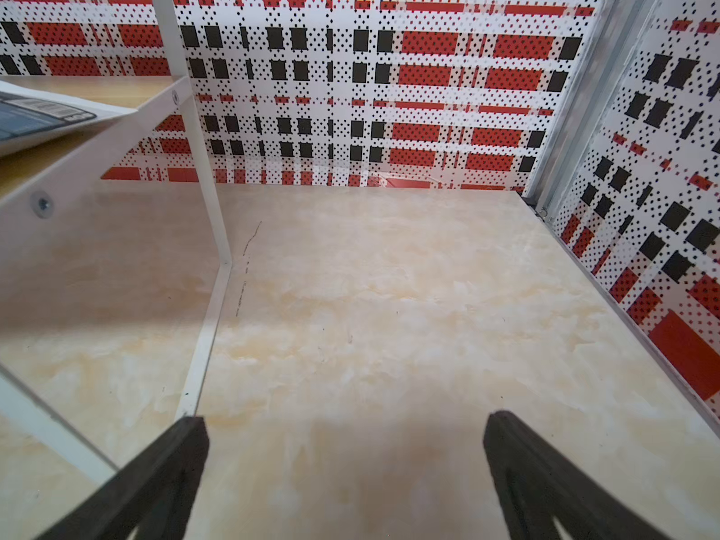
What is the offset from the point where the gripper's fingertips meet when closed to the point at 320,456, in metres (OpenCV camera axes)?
(-0.020, 0.059, 0.093)

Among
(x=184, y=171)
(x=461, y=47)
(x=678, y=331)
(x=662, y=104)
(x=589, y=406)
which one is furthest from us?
(x=184, y=171)

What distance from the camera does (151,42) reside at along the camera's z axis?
378mm

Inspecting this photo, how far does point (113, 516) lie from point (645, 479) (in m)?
0.27

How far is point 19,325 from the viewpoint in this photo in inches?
9.56

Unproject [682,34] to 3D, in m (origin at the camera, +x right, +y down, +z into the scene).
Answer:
(0.309, -0.212, 0.307)

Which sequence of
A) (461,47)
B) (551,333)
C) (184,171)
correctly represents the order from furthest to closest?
1. (184,171)
2. (461,47)
3. (551,333)

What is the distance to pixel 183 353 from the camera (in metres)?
0.23

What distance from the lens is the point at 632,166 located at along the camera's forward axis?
357 mm

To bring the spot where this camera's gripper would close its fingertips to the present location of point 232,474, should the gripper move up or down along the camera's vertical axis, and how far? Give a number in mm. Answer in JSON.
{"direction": "down", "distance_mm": 65}

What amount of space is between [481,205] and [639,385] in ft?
0.85

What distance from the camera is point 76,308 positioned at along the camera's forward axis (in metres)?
0.26

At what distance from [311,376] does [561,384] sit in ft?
0.62

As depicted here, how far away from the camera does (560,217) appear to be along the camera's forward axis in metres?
0.47

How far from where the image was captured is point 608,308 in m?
0.30

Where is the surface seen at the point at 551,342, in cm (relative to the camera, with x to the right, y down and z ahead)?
(16.2, 5.7, 26.8)

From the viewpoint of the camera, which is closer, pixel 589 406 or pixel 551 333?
pixel 589 406

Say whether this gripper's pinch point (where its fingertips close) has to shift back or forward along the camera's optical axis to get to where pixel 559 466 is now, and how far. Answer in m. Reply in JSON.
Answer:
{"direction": "back", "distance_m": 0.020}

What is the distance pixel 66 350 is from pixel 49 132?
8.17 inches

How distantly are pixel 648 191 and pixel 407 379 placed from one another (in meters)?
0.33

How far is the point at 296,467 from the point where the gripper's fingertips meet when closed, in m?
0.11

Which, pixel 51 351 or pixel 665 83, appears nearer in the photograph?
pixel 51 351

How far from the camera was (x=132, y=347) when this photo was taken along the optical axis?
0.23 meters

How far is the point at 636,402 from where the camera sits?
0.23 meters

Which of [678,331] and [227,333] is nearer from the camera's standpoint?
[227,333]

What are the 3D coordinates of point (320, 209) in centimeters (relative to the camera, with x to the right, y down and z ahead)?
(-5.5, -7.9, 41.4)

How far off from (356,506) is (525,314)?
8.35 inches
